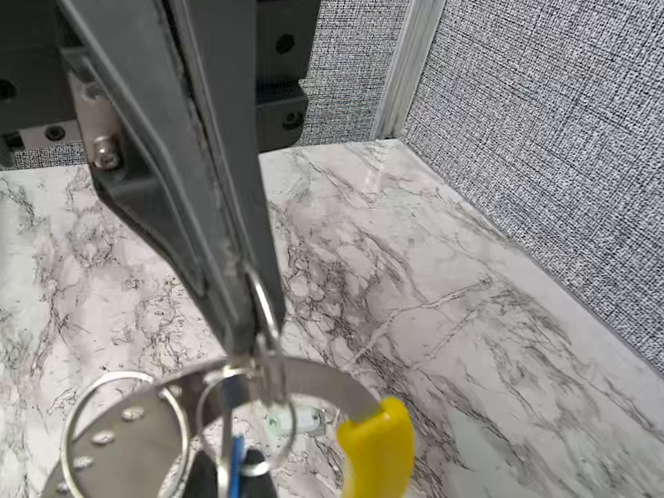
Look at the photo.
Now determine: pixel x=104, y=141 or pixel x=578, y=357, which is farther from the camera? Reply in plain English. In terms of distance to the camera, between pixel x=104, y=141 and pixel x=578, y=357 the larger belongs to pixel x=578, y=357.
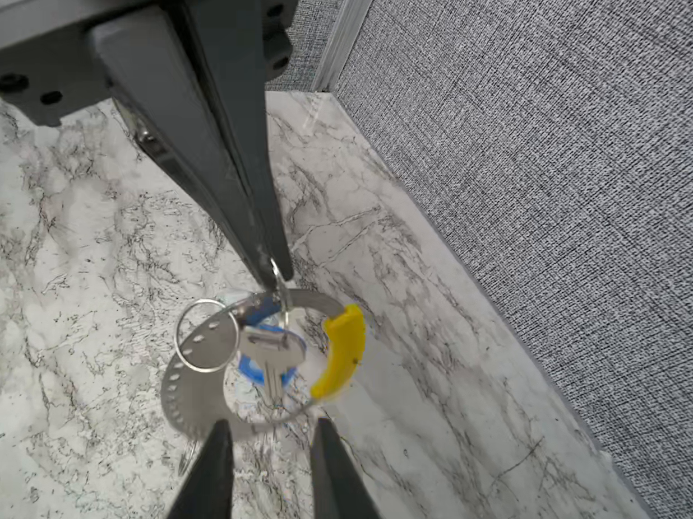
Now determine: pixel x=357, y=22 or pixel x=124, y=257, which is farther from the camera? Reply in plain English. In terms of distance to the camera, between pixel x=357, y=22 and pixel x=124, y=257 the larger belongs to pixel x=357, y=22.
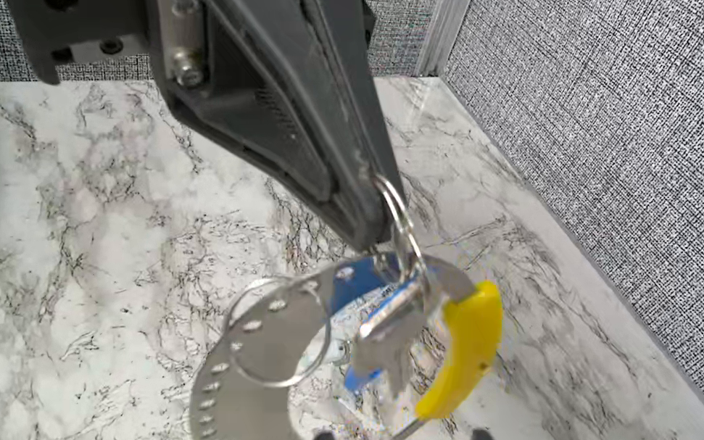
Now determine: pixel x=652, y=113 or pixel x=162, y=75, which is farther from the camera? Reply in plain English. In terms of distance to the camera, between pixel x=652, y=113 and pixel x=162, y=75 the larger belongs to pixel x=652, y=113.
